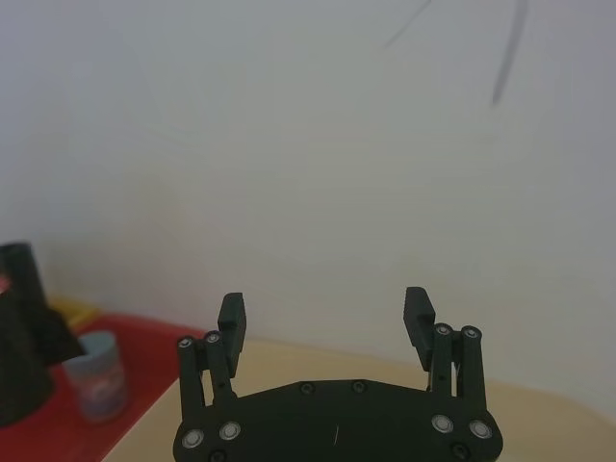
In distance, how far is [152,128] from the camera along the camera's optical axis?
1.188 ft

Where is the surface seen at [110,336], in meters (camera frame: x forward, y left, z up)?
(0.384, 0.204, -0.108)

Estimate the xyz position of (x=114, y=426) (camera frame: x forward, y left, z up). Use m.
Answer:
(0.375, 0.196, -0.196)

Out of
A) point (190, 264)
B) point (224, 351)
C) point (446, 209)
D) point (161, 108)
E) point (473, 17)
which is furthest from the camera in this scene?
point (190, 264)

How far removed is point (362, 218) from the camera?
0.304 meters

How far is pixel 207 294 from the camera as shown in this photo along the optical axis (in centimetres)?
40.4

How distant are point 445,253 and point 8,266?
1.461 feet

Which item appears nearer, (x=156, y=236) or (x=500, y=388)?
(x=500, y=388)

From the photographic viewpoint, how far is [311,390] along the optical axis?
0.112m

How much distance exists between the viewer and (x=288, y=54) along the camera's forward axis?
0.291 m

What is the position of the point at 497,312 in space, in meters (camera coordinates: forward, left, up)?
(0.291, -0.145, -0.063)

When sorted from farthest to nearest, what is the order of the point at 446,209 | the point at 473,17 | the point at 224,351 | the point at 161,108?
1. the point at 161,108
2. the point at 446,209
3. the point at 473,17
4. the point at 224,351

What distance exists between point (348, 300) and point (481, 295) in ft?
0.358

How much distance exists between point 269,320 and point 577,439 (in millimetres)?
272

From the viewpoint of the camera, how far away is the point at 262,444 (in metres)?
0.097

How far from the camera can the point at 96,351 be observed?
0.365m

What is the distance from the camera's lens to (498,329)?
0.296 metres

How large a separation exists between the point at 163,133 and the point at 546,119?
1.035 ft

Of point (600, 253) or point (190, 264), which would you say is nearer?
point (600, 253)

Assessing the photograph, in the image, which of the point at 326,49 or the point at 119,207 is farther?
the point at 119,207

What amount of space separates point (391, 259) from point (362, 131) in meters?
0.104

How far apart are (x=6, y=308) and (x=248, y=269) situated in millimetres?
189

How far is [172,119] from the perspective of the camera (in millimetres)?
350
